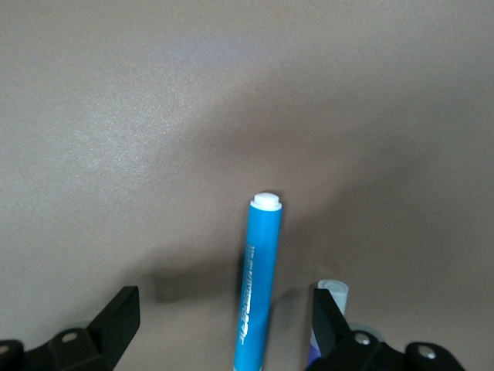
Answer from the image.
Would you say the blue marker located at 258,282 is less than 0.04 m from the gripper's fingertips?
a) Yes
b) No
a
